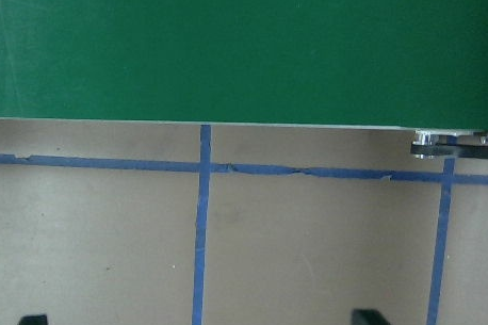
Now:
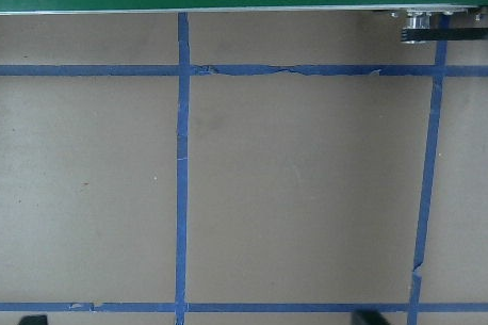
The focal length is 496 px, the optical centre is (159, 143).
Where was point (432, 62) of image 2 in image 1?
[440, 170]
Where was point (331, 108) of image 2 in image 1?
[344, 208]
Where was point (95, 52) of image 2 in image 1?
[122, 148]
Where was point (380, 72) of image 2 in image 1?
[391, 177]
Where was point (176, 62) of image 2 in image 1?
[197, 160]
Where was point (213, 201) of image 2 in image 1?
[228, 291]
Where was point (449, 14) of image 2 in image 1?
[456, 135]
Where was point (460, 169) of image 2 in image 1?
[468, 272]
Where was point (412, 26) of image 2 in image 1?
[422, 141]
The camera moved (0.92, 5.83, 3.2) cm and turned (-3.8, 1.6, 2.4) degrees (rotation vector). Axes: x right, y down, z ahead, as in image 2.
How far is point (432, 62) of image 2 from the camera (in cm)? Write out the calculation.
Same point in image 1: (440, 170)
Lens distortion: small
Without the rotation = (440, 170) rotated by (3.8, -1.6, -2.4) degrees = (422, 126)
Parallax in y = 126 - 62 = 64 px
Pixels from centre = 126 - 143 = -17 px
Depth = (focal length · move down - pixels from centre · move ahead) / parallax = (496 · 5.83 - (-17) · 3.2) / 64 = (2891.68 - (-54.4)) / 64 = 2946.08 / 64 = 46.0 cm
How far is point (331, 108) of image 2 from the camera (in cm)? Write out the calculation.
Same point in image 1: (344, 208)
Lens distortion: small
Without the rotation = (344, 208) rotated by (3.8, -1.6, -2.4) degrees = (329, 167)
Parallax in y = 167 - 108 = 59 px
Pixels from centre = 167 - 143 = 24 px
Depth = (focal length · move down - pixels from centre · move ahead) / parallax = (496 · 5.83 - 24 · 3.2) / 59 = (2891.68 - 76.8) / 59 = 2814.88 / 59 = 47.7 cm
